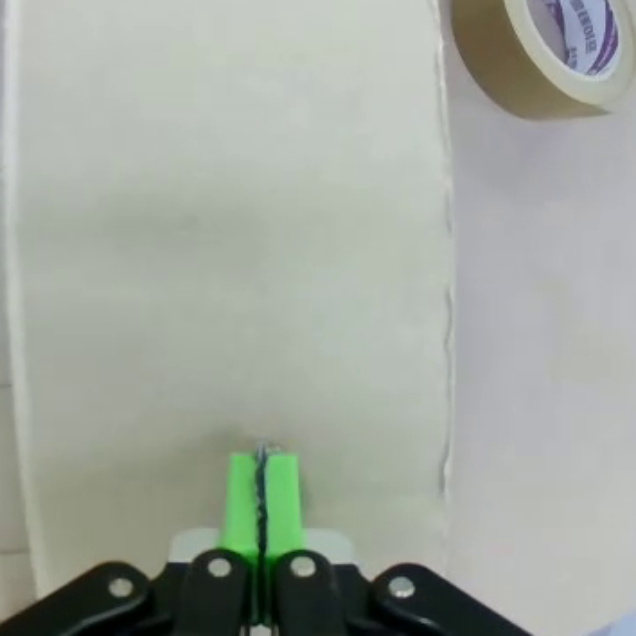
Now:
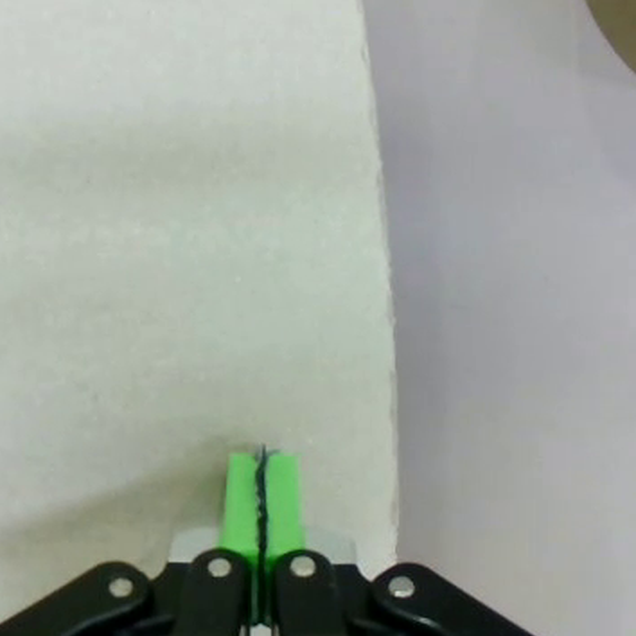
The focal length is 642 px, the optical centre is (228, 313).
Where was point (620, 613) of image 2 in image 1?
[495, 528]
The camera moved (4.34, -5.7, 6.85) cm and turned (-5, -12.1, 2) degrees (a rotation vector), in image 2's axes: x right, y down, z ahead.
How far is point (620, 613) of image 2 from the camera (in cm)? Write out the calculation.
In image 1: (495, 528)
Lens distortion: too large to triangulate
Depth by eye: about 26.0 cm
